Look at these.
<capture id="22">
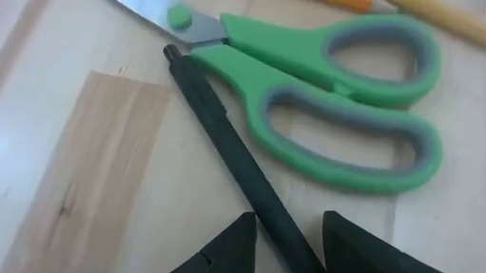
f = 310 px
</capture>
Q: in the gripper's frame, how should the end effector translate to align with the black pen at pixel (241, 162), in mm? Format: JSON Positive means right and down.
{"right_mm": -17, "down_mm": -22}

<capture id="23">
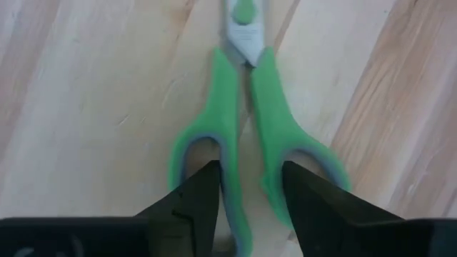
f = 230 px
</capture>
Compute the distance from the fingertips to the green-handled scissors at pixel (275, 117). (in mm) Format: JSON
{"result_mm": 27}

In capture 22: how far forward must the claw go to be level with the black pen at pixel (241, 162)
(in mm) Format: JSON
{"result_mm": 5}

